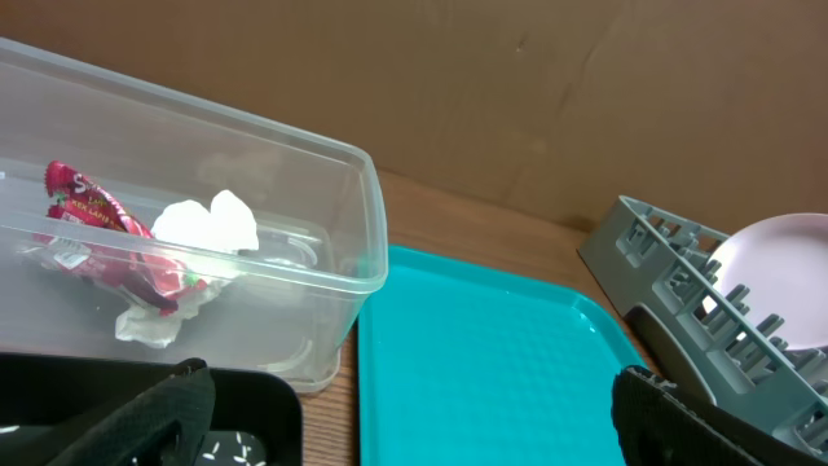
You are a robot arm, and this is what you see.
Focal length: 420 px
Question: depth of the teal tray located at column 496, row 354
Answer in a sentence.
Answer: It's about 14.8 in away.

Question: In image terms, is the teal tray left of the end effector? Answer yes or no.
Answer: no

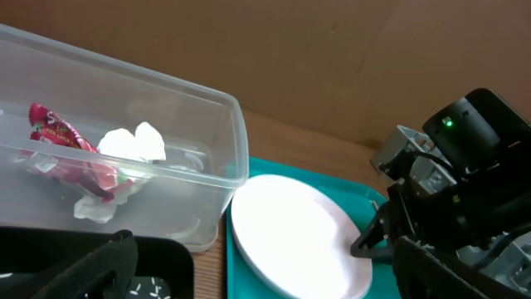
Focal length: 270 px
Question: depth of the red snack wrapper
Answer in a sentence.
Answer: It's about 10.3 in away.

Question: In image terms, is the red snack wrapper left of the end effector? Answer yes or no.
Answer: yes

